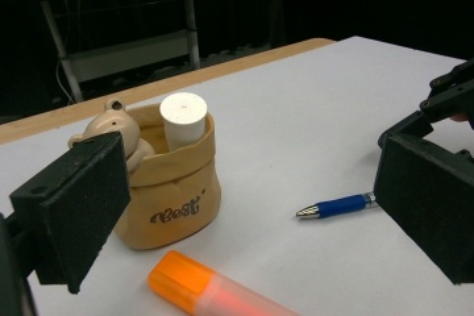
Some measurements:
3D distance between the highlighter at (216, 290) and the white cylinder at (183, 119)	9.8 centimetres
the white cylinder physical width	2.5 centimetres
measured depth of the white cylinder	15.7 centimetres
